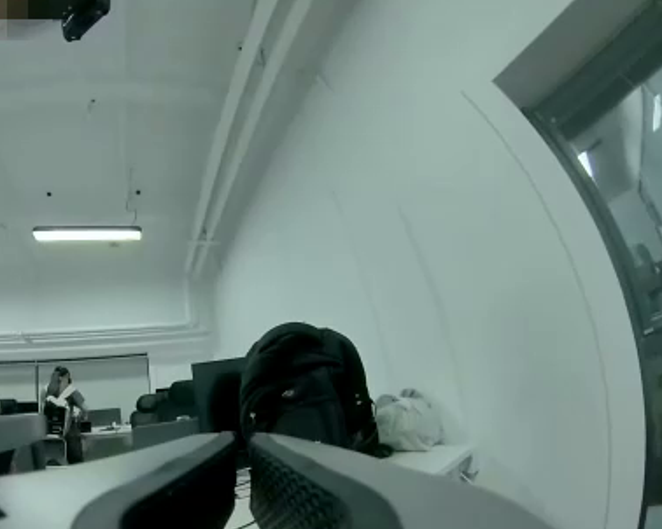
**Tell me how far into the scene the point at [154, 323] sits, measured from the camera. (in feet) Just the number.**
10.4

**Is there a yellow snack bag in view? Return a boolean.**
false

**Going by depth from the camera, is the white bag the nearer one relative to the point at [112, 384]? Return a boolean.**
true

